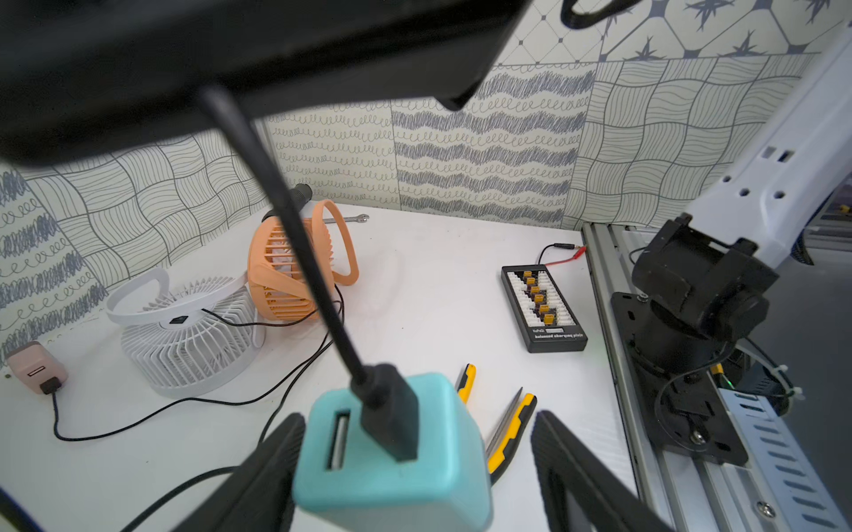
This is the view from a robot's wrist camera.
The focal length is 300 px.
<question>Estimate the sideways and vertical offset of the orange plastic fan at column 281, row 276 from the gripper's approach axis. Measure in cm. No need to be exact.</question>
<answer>16 cm to the left / 8 cm down</answer>
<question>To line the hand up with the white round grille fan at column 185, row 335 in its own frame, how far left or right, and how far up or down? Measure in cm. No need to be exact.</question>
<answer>25 cm to the left / 13 cm down</answer>
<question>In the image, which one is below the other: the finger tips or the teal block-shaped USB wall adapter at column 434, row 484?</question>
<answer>the teal block-shaped USB wall adapter at column 434, row 484</answer>
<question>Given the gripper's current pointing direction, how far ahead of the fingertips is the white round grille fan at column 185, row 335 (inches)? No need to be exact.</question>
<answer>7 in</answer>
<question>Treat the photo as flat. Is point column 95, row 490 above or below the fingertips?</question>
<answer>below</answer>
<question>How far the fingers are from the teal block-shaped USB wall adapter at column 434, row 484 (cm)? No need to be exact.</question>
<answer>3 cm</answer>
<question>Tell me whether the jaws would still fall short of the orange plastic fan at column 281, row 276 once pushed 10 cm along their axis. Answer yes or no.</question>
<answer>yes</answer>
